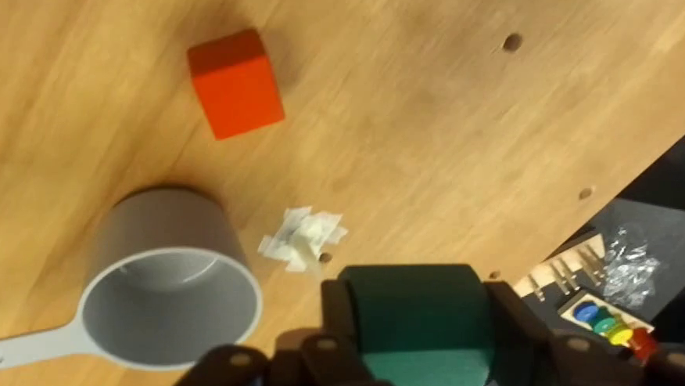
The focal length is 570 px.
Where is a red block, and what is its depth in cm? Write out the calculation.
Pixel: (230, 62)
Opposite edges: (221, 38), (249, 130)
Size in the image = sqrt((249 - 221)^2 + (130 - 38)^2) = 96 px
Physical size ≈ 4.0 cm
Distance from the camera = focal length * physical size / size in the image = 570 * 4.0 / 96 = 23.8 cm
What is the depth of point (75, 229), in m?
0.301
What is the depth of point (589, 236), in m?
0.777
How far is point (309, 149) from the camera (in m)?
0.302
